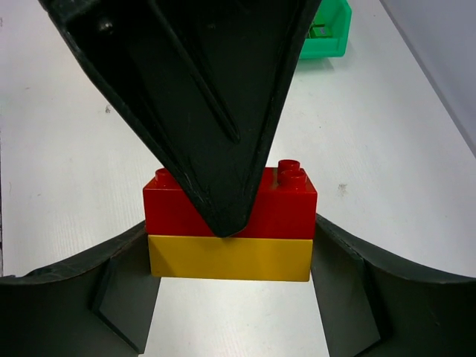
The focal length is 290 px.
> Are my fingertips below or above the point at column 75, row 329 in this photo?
above
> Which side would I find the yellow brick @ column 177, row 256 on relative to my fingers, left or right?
left
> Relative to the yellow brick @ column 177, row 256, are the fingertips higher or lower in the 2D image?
higher
